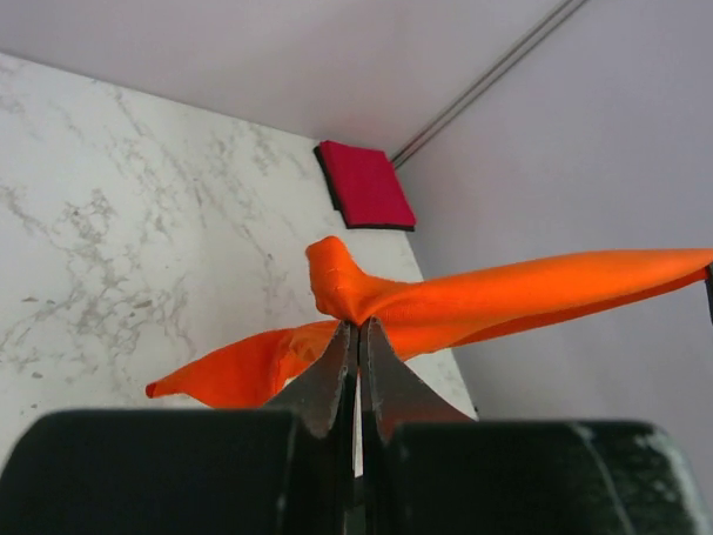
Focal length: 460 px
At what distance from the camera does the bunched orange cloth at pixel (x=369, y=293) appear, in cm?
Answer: 16.9 cm
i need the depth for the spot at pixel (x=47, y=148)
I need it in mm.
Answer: 643 mm
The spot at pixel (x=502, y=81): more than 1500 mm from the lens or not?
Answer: No
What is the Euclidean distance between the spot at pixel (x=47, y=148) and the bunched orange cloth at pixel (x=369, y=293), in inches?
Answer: 26.2 in
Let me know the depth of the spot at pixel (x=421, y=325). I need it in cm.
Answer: 17.4 cm
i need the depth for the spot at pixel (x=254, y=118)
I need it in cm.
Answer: 94.2 cm
